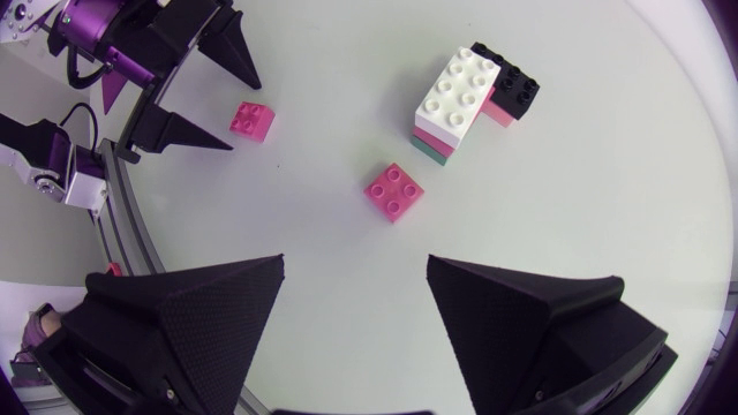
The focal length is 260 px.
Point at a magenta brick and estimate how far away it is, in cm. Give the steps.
Pixel: (393, 191)
Edges: (378, 177), (408, 207)
Apparent size = √((408 - 378)² + (207 - 177)²) = 42 px
Real size ≈ 3.1 cm
Depth = focal length · real size / apparent size = 260 · 3.1 / 42 = 19.2 cm
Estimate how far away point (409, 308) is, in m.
0.184
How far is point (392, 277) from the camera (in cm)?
19.1
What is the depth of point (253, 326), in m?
0.084
